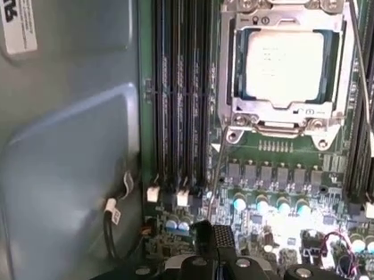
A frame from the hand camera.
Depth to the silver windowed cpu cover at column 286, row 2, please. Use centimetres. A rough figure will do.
19
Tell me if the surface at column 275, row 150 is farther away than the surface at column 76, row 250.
Yep.
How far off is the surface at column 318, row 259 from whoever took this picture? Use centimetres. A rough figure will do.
24
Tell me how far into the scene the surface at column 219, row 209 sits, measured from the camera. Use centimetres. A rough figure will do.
25
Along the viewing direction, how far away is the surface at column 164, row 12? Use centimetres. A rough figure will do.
21
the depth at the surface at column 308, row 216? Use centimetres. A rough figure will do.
23
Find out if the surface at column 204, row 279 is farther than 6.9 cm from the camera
Yep.
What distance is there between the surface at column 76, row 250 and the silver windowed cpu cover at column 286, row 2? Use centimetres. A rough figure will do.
17
